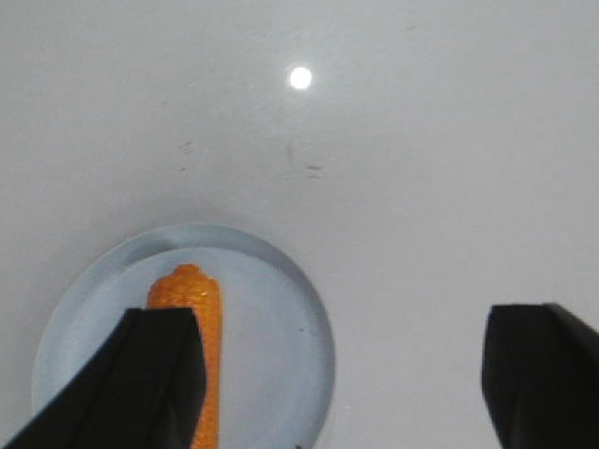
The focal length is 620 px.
the spot at 550,395 distance to camera: 3.5in.
the spot at 186,439 camera range: 4.1in.
the spot at 402,375 depth from viewpoint: 16.0in.
